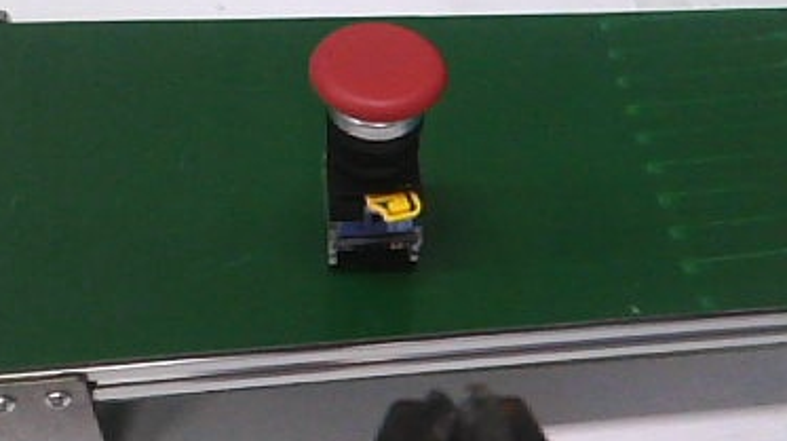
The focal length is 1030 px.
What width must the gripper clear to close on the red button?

39 mm.

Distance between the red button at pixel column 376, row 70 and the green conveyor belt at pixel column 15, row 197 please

135 mm.

